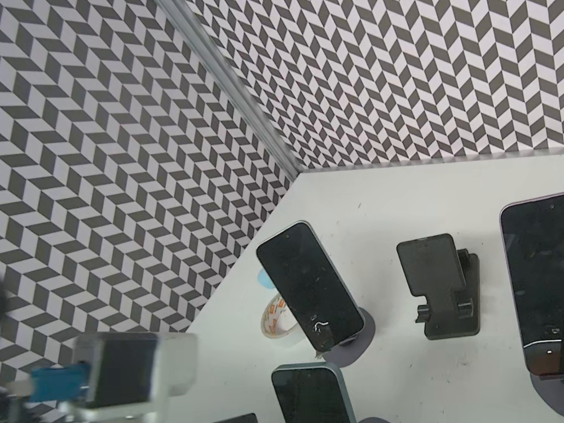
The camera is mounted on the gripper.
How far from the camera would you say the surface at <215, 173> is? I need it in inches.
~34.0 inches
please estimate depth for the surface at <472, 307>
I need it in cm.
~38.9 centimeters
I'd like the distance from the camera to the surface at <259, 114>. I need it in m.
~0.892 meters
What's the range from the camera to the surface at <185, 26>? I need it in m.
~0.816 meters
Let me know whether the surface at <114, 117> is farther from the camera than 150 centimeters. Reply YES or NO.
NO
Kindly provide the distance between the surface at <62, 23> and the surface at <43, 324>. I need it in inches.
~16.7 inches
